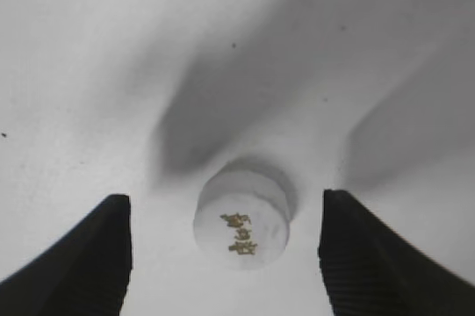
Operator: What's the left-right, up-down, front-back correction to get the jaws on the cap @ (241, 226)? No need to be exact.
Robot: 4 millimeters right / 1 millimeter down / 0 millimeters back
